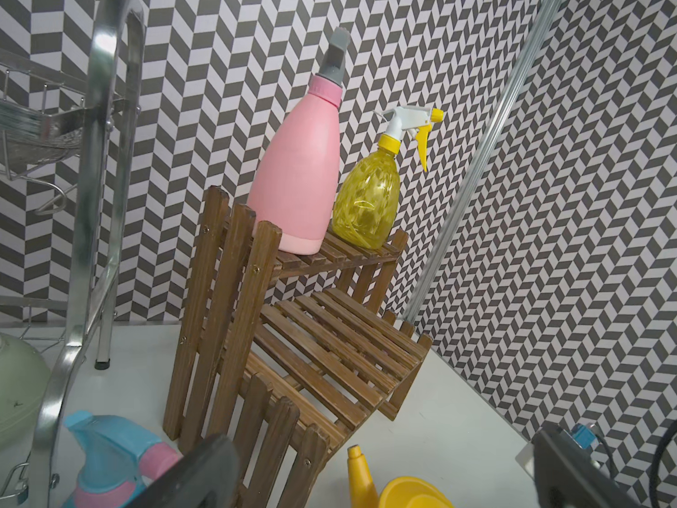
1. Which way should a virtual pan shift the view, left or right, so that the shelf rack at <13, 131> drifts toward the centre?
(A) right
(B) left
(B) left
2. If grasping right here misses the pink spray bottle at <292, 196>, was the gripper too far to the left or right in the camera view?
(A) right
(B) left
(A) right
3. If the photo were rotated 180 degrees, which side of the yellow watering can at <410, 501> would the pink spray bottle at <292, 196> be on, right or left?
(A) left
(B) right
(B) right
4. Suppose the pink spray bottle at <292, 196> and the yellow trigger sprayer at <368, 200> were shifted, keeping their distances from the camera, so it looked straight through both. Which would be in front, the pink spray bottle at <292, 196> or the yellow trigger sprayer at <368, 200>?
(A) the pink spray bottle
(B) the yellow trigger sprayer
(A) the pink spray bottle
5. If the image were rotated 180 degrees, which side would the shelf rack at <13, 131> be on, right or left?
(A) left
(B) right
(B) right
